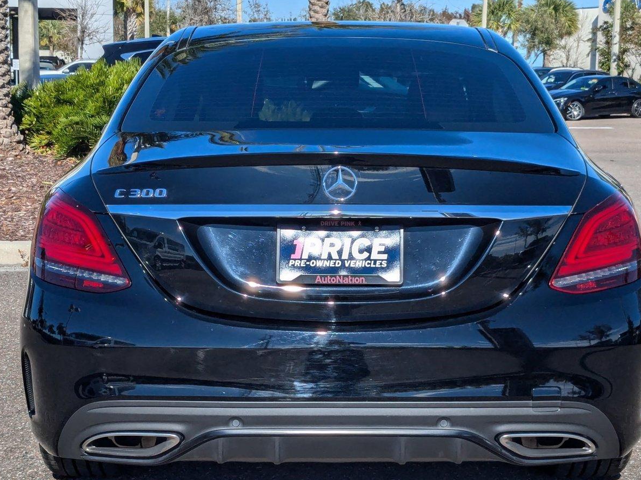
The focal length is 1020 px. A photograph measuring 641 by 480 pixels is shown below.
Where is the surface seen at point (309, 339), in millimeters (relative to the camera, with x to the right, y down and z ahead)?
(-31, 284, 2884)

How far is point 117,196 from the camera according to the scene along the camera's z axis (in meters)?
3.02

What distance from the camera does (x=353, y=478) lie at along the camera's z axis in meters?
3.85

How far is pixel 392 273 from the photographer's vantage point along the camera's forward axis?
9.53 ft

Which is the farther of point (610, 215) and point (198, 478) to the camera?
point (198, 478)

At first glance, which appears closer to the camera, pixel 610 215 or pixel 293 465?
pixel 610 215

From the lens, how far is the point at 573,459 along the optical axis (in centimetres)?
303

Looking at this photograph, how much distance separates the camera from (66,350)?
3001 mm

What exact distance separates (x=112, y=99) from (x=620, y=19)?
163 ft

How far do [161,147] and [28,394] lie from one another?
0.89m

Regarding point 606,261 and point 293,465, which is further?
point 293,465

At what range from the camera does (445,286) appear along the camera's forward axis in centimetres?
289

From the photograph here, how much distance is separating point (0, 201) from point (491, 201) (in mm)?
8251

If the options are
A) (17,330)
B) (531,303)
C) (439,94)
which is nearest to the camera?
(531,303)

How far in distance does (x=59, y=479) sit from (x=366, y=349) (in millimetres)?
1512

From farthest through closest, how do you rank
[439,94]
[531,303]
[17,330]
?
1. [17,330]
2. [439,94]
3. [531,303]

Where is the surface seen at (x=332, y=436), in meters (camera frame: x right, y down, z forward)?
(0.03, 0.56, 2.90)

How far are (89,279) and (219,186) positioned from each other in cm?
48

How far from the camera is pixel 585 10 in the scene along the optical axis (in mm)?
79179

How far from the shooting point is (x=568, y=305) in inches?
115

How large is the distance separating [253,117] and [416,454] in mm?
1308

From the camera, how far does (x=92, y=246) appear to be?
302 centimetres

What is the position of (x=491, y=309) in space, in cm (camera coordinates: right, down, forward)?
(49, 20, 290)
